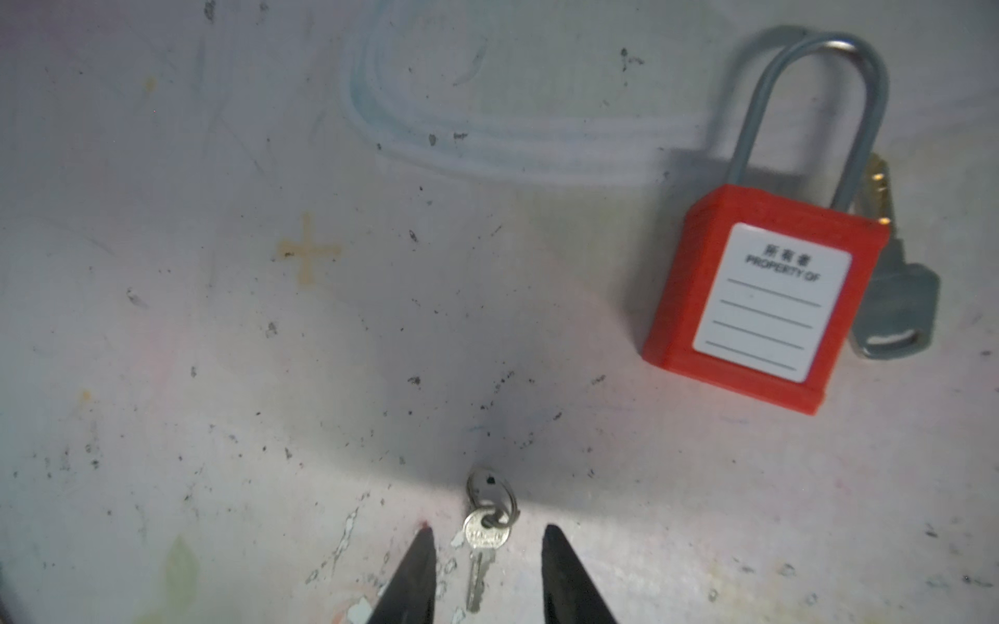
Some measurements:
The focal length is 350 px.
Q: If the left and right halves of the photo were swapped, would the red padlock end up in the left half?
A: yes
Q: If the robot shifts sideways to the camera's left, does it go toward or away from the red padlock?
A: away from
